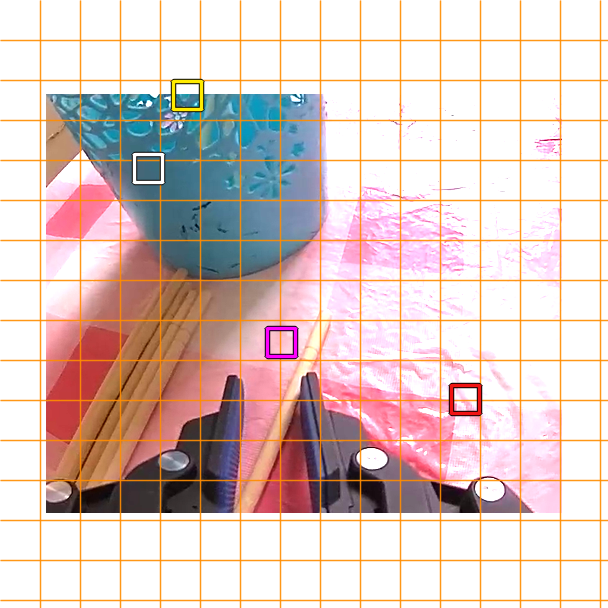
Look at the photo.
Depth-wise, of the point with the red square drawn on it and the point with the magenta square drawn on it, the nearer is the point with the red square drawn on it.
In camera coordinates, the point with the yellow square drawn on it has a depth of 10 cm.
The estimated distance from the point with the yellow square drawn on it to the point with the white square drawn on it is 3 cm.
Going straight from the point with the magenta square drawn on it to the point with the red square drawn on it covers 7 cm.
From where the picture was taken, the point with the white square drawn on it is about 12 cm away.
